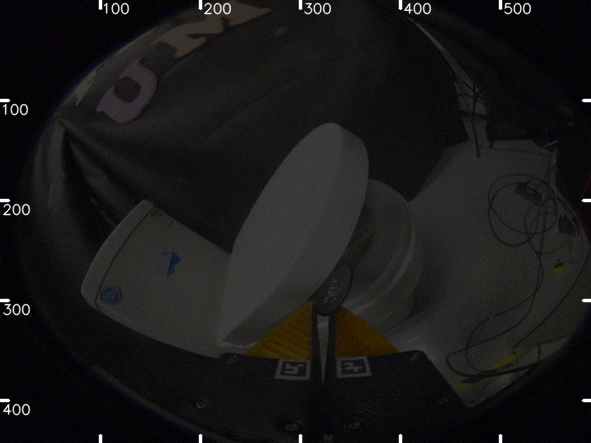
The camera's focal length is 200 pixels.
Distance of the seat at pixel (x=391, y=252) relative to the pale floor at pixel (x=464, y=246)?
Approximately 46.6 centimetres.

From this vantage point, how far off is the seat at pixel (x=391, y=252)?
Approximately 22.7 centimetres.

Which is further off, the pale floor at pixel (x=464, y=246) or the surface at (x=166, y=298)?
The pale floor at pixel (x=464, y=246).

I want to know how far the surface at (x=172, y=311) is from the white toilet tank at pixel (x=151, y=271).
Approximately 9.3 centimetres.

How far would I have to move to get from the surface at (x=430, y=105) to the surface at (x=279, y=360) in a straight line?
Approximately 82.5 centimetres.

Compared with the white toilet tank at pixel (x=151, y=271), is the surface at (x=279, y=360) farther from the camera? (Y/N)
N.

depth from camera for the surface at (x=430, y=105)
Approximately 47.6 centimetres.

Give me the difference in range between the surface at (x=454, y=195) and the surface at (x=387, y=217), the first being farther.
Approximately 33.7 centimetres.

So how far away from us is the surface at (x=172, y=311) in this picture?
Approximately 28.3 centimetres.

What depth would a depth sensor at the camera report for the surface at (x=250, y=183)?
Approximately 65.1 centimetres.

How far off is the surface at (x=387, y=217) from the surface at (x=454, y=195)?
Approximately 59.6 centimetres.

